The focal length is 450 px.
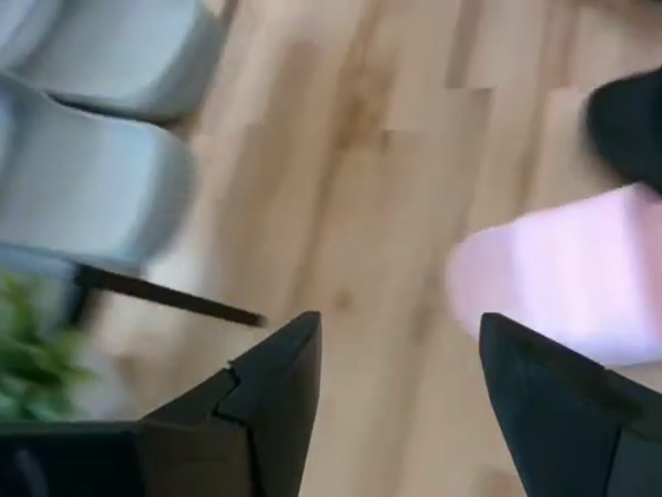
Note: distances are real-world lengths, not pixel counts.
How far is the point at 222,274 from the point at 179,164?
0.20m

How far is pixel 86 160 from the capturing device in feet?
0.88

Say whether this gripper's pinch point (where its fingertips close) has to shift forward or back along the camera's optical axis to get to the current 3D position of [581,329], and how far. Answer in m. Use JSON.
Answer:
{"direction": "forward", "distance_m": 0.133}

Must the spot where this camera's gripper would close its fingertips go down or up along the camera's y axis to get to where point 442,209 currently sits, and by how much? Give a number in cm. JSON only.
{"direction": "up", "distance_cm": 5.2}

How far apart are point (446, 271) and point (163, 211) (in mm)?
203

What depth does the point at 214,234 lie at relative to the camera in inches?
17.48

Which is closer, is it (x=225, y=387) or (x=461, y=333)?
(x=225, y=387)

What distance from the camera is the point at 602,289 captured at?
235mm

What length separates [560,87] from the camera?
34.9cm

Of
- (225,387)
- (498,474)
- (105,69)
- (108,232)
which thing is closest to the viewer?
(225,387)

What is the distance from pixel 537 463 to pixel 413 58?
40.1cm

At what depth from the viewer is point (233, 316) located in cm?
37.4

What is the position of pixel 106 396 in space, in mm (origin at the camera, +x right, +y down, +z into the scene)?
(-198, 132, 407)

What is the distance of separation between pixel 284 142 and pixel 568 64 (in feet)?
0.85

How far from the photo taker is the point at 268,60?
483 mm

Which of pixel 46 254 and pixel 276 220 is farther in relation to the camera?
pixel 276 220

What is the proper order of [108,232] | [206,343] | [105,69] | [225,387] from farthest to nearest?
[206,343]
[105,69]
[108,232]
[225,387]

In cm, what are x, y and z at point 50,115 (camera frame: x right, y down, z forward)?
(-17.9, -8.5, 29.7)

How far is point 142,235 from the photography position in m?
0.23

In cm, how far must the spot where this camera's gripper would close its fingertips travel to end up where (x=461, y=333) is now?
23.6

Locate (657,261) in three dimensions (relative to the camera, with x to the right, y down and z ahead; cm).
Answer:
(19.4, 0.8, 25.1)

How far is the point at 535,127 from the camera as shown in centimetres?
34.8

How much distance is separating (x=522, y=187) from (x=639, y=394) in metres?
0.30

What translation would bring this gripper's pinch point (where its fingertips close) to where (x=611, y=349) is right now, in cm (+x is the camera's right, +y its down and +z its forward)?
(13.8, 3.6, 12.7)

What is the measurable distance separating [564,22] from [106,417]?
524mm

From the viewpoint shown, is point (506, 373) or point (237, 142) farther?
point (237, 142)

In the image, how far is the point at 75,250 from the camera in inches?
9.95
